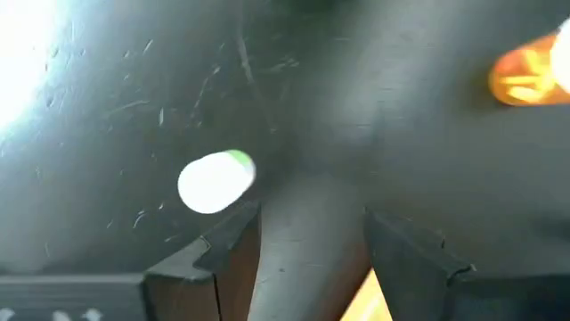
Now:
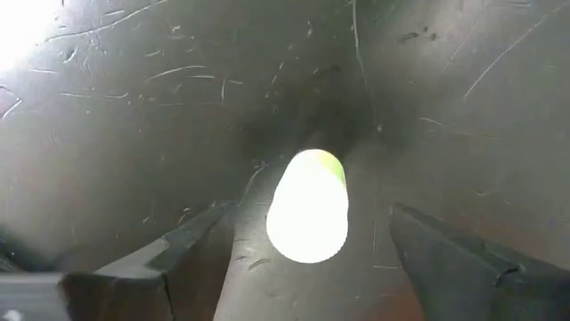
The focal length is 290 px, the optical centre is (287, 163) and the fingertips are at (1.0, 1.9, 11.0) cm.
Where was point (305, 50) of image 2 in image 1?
[215, 82]
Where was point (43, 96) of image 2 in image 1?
[27, 136]
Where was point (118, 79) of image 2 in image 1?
[86, 116]
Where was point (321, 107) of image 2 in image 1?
[232, 120]
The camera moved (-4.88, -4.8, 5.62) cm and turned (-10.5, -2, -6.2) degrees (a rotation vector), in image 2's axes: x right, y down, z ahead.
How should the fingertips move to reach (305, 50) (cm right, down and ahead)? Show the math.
In image 1: (215, 82)
Lens distortion: small
Without the rotation = (215, 82) rotated by (10.5, 2, 6.2) degrees = (233, 14)
Parallax in x = 233 − 305 = -72 px
Pixels from centre = 233 − 287 = -54 px
Depth = (focal length × move right − pixels from centre × move ahead) / parallax = (290 × (-4.88) − (-54) × 5.62) / (-72) = (-1415.2 − (-303.48)) / (-72) = -1111.72 / (-72) = 15.4 cm
Right of the camera = (x − centre x) × depth / focal length = (305 − 287) × 15.4 / 290 = 1.0 cm
Down from the camera = (y − centre y) × depth / focal length = (50 − 163) × 15.4 / 290 = -6.0 cm
Offset = (right, down, depth) − fingertips = (1.0, -6.0, 15.4) − (1.0, 1.9, 11.0) = (0.0, -7.9, 4.4) cm
Between the fingers? no
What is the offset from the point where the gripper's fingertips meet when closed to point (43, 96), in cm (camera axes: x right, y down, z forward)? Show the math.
In image 1: (27, 136)
Lens distortion: small
Without the rotation = (27, 136) rotated by (10.5, 2, 6.2) degrees = (41, 54)
Parallax in y = 54 − 96 = -42 px
Pixels from centre = 54 − 163 = -109 px
Depth = (focal length × move down − pixels from centre × move ahead) / parallax = (290 × (-4.8) − (-109) × 5.62) / (-42) = (-1392 − (-612.58)) / (-42) = -779.42 / (-42) = 18.6 cm
Right of the camera ≈ -15.9 cm
Down from the camera ≈ -4.3 cm
Offset = (right, down, depth) − fingertips = (-15.9, -4.3, 18.6) − (1.0, 1.9, 11.0) = (-16.9, -6.2, 7.6) cm
Between the fingers? no
